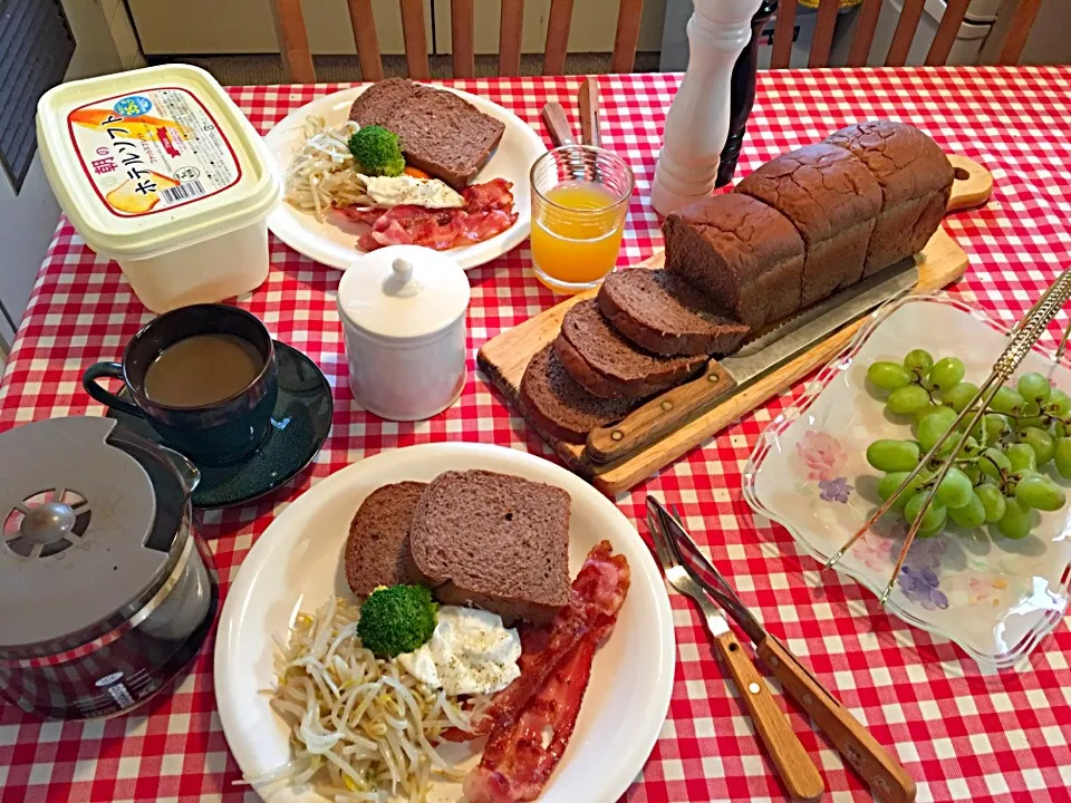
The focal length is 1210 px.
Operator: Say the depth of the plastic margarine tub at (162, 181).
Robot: 83.1 cm
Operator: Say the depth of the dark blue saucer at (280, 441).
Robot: 79.6 cm
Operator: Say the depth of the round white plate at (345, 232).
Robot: 94.9 cm
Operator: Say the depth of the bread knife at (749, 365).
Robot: 86.0 cm
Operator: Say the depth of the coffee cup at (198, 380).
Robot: 75.9 cm
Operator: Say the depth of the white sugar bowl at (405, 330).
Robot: 76.8 cm
